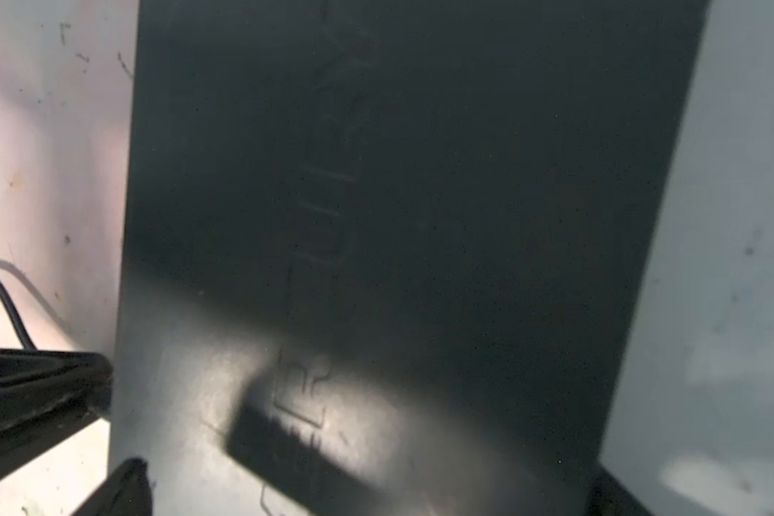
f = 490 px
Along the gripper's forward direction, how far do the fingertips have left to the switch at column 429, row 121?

0.015m

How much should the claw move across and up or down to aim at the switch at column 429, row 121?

0.015m right, then 0.062m up

